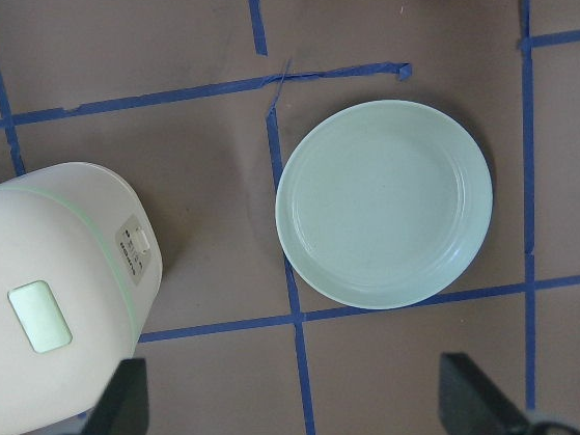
Prompt: How far is the pale green rectangular button at x=34, y=303 from my fingertips? Answer in a sentence.
Response: Distance from the claw tips to the pale green rectangular button at x=34, y=303 is estimated at 8 inches.

